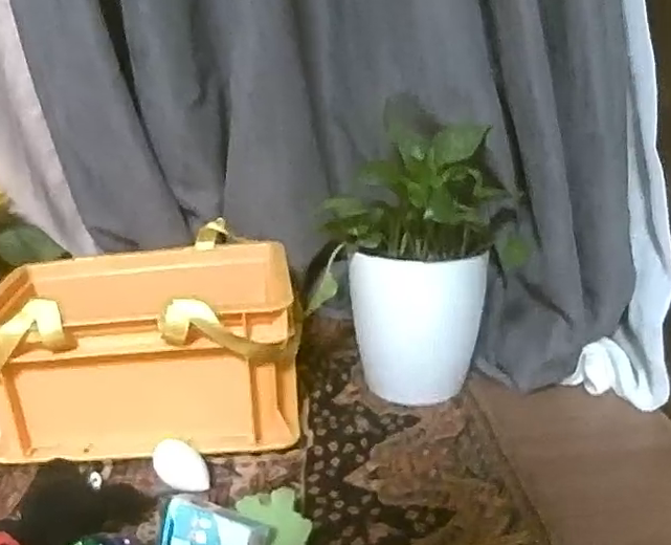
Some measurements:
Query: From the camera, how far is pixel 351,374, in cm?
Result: 69.1 centimeters
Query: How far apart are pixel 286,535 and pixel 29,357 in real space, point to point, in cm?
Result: 26.0 centimeters
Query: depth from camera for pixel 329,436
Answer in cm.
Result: 58.1 centimeters
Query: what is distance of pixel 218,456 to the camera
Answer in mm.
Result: 550 millimeters
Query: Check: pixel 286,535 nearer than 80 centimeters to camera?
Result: yep
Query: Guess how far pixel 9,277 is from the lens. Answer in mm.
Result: 617 millimeters
